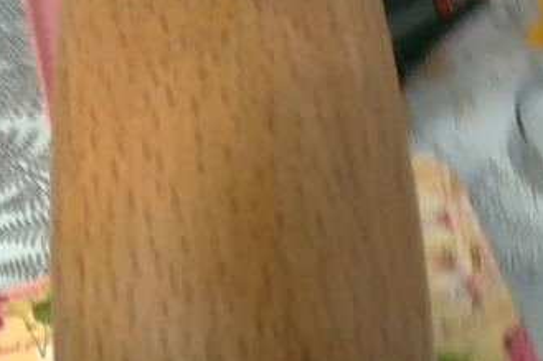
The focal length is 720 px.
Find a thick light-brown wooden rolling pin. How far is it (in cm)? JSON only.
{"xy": [243, 317], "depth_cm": 5.4}
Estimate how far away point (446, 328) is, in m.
0.321
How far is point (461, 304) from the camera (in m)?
0.322
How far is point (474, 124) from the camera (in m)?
0.356
